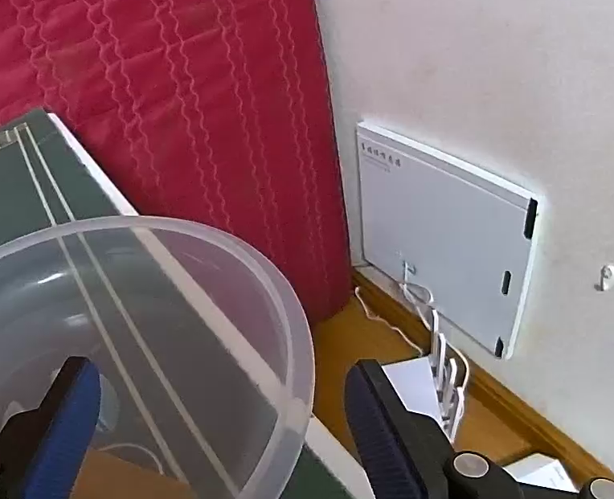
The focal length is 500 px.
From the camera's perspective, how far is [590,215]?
1.933ft

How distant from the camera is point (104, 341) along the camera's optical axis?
23.0 cm

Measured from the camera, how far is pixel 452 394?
0.892 m

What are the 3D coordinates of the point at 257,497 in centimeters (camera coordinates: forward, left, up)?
(12.8, 1.2, -7.1)

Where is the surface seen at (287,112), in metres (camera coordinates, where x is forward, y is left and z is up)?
(0.876, 0.032, 0.248)

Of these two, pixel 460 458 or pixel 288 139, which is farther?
pixel 288 139

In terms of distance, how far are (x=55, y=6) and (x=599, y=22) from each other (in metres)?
0.704

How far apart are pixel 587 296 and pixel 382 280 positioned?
0.517 metres

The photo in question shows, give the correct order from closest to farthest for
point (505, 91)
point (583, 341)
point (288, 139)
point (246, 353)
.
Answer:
point (246, 353) → point (505, 91) → point (583, 341) → point (288, 139)

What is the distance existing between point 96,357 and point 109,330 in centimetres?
1.9

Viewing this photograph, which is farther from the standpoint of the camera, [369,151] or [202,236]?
[369,151]

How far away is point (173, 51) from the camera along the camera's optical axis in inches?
27.58

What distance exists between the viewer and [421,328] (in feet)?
3.385

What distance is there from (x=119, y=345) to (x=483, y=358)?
815mm

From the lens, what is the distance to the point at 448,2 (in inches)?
24.47

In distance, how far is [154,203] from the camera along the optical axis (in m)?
0.778

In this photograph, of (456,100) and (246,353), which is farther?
(456,100)

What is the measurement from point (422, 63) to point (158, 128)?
42.7 cm

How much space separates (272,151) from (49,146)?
480mm

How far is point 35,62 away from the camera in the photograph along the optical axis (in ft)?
1.913

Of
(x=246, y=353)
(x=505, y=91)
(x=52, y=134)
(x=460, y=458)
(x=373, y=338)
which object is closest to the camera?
(x=460, y=458)

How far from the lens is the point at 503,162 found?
0.683 meters

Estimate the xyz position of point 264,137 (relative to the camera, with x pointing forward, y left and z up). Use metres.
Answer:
(0.866, 0.074, 0.199)
